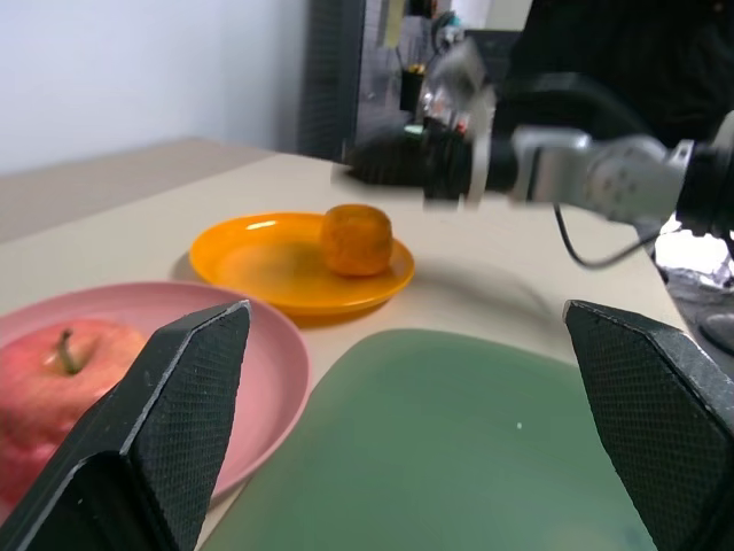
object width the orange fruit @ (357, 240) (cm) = 6
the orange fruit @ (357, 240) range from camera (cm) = 38
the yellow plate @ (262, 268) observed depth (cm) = 41
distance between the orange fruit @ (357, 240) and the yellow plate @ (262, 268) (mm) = 94
